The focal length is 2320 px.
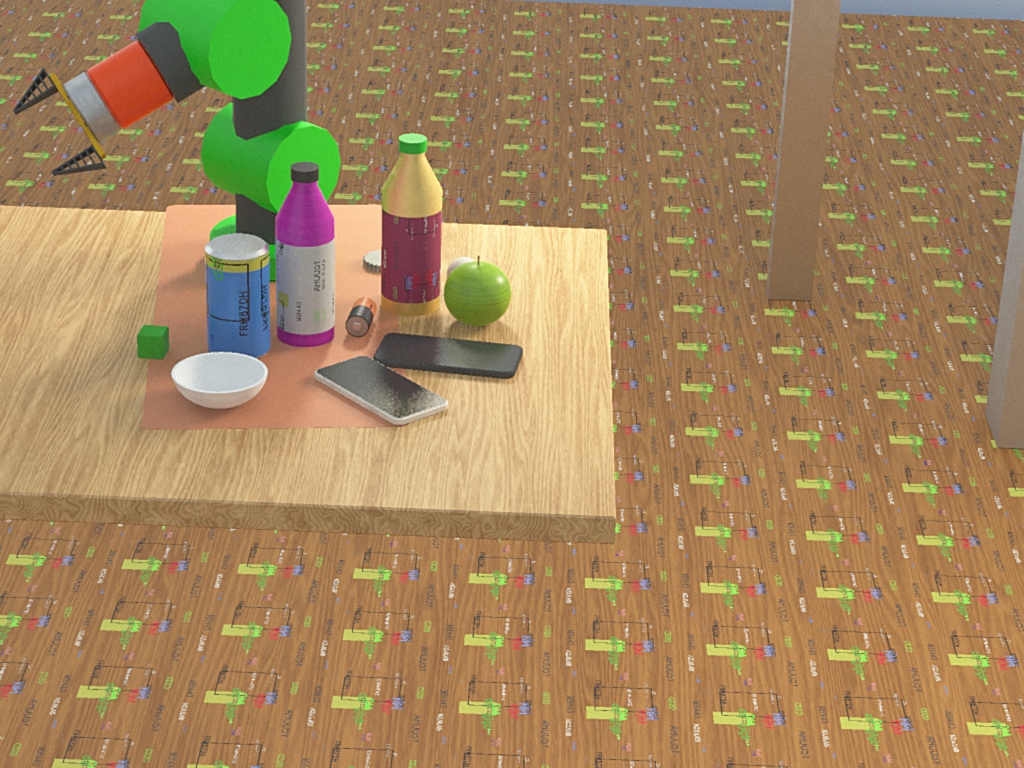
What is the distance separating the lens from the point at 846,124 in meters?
6.068

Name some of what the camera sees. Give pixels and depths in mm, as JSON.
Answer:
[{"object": "can", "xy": [238, 295], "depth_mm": 2388}, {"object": "bottle", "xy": [411, 233], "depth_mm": 2505}]

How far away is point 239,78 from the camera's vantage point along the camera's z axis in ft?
7.787

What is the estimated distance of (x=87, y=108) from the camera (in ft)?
7.735

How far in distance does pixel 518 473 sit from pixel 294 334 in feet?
1.192

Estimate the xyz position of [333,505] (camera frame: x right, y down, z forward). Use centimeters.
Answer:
(-16.6, 11.3, 215.3)

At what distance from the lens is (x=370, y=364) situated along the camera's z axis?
7.914 ft

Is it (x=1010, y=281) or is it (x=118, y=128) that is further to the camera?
(x=1010, y=281)

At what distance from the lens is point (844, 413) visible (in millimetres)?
4512

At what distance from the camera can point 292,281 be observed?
2.434m

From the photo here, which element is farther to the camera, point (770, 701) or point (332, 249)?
point (770, 701)

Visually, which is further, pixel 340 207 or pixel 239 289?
pixel 340 207

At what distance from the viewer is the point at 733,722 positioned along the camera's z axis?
3532mm

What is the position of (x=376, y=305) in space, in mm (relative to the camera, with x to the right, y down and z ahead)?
(-150, -87, 2571)

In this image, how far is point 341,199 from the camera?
5.459 m

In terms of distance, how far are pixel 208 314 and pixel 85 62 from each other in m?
4.080

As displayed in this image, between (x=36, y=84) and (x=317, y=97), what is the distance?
3.764m

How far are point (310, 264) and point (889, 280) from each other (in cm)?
289.7
